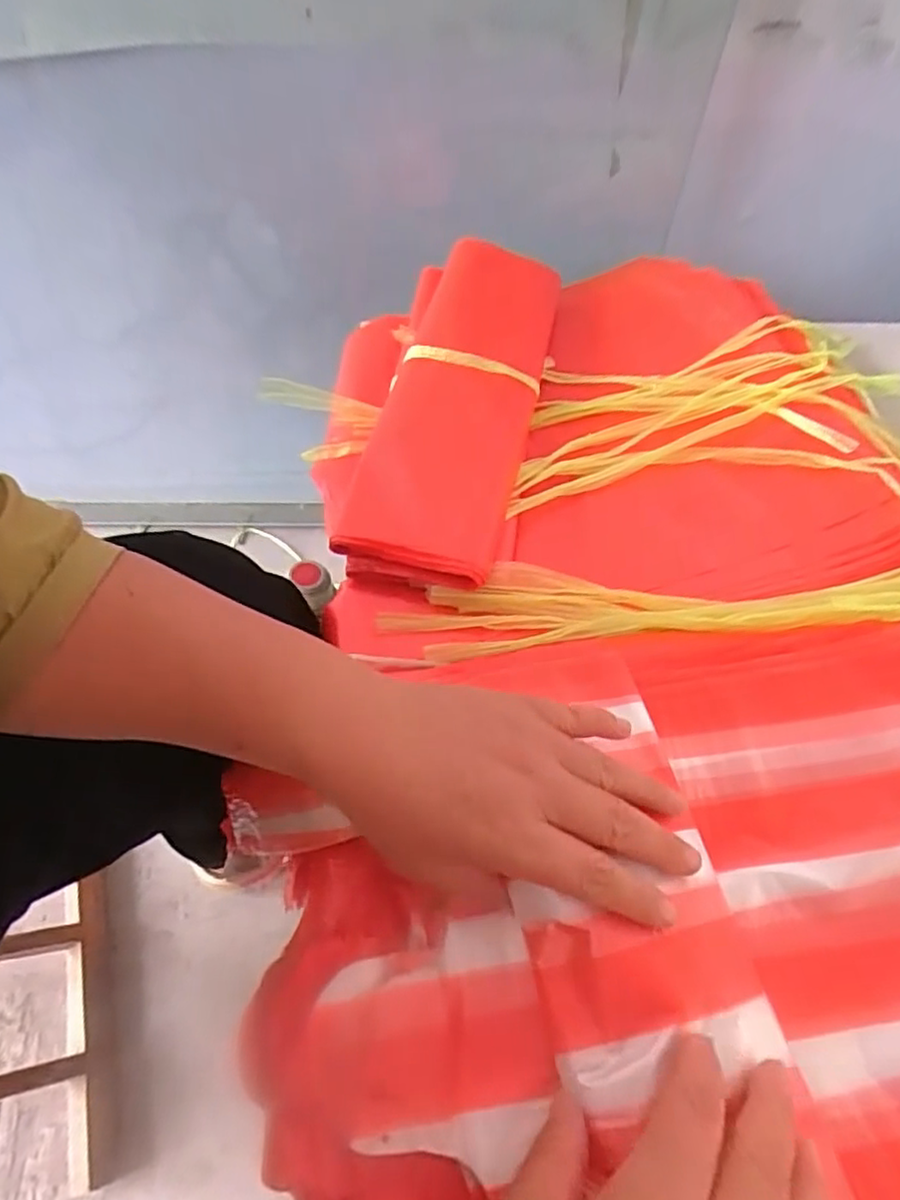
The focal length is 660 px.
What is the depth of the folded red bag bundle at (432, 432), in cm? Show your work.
Edges: (513, 252), (405, 570)
Real size ≈ 27.5 cm
Apparent size = √((513 − 405)² + (570 − 252)²) = 336 px
Depth = focal length × real size ÷ apparent size = 660 × 27.5 ÷ 336 = 54.0 cm
